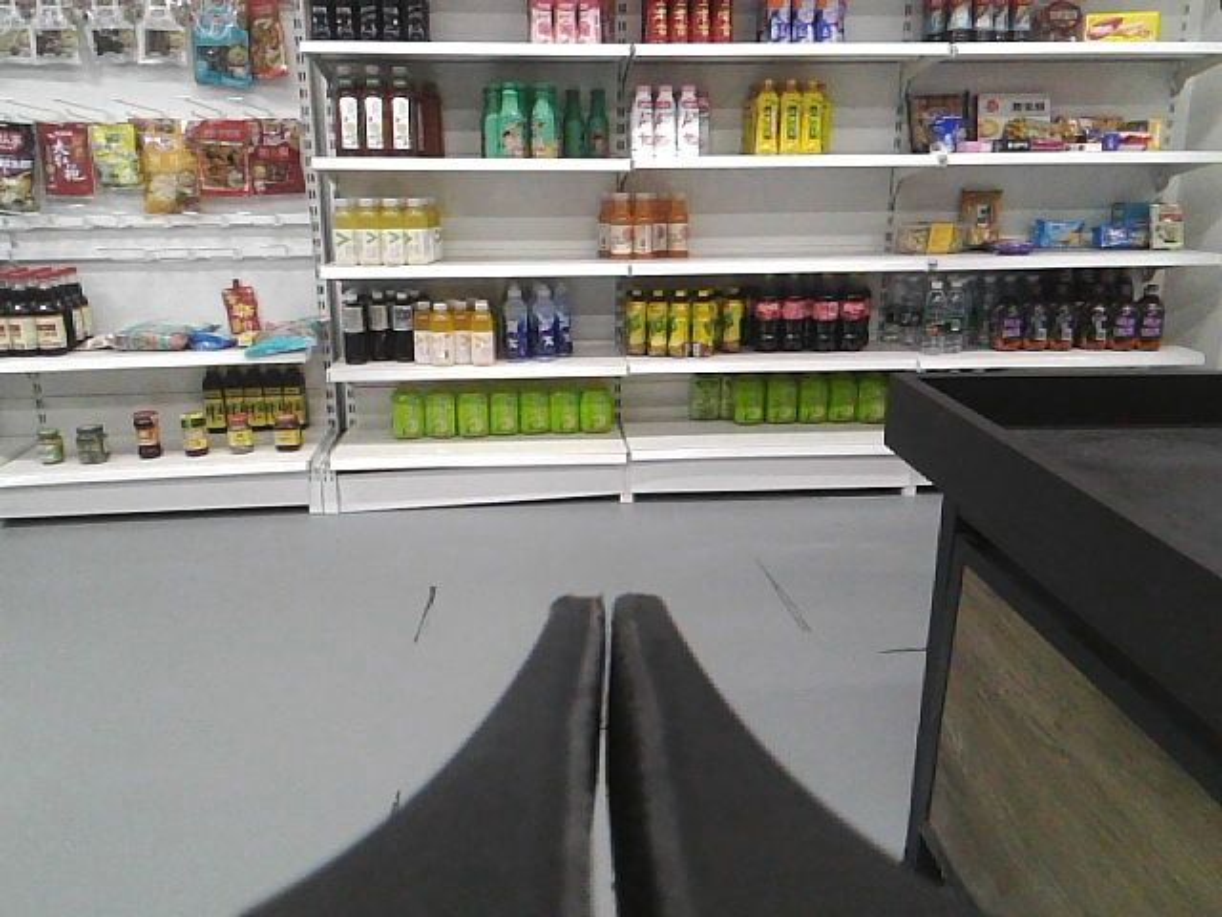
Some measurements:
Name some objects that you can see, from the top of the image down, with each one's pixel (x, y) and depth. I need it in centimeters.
- white shelf: [314, 48], 247.2 cm
- yellow juice bottle: [791, 98], 267.2 cm
- yellow juice bottle: [766, 106], 267.3 cm
- green bottle: [598, 123], 282.3 cm
- green bottle: [573, 127], 275.0 cm
- red snack bag: [63, 148], 272.5 cm
- white shelf: [325, 165], 258.3 cm
- red snack bag: [277, 167], 280.6 cm
- white shelf: [1037, 258], 277.8 cm
- white shelf: [449, 268], 268.0 cm
- white shelf: [96, 360], 262.4 cm
- white shelf: [867, 360], 286.5 cm
- white shelf: [592, 362], 283.7 cm
- green can: [812, 388], 301.2 cm
- green can: [781, 390], 300.9 cm
- green can: [749, 392], 300.6 cm
- green can: [407, 405], 287.6 cm
- white shelf: [667, 440], 292.3 cm
- white shelf: [359, 449], 283.3 cm

